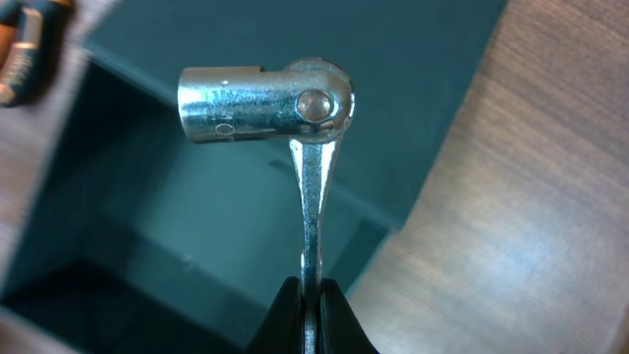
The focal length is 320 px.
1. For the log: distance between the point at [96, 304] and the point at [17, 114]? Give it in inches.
They're about 6.8 in apart.
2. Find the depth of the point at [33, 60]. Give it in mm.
It's roughly 240 mm from the lens.
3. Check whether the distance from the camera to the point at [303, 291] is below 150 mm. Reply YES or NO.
YES
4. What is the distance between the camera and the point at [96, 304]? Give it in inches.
Depth: 9.8 in.
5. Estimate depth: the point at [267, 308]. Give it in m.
I'd say 0.276 m.
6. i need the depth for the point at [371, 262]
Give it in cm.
I'd say 18.2 cm.
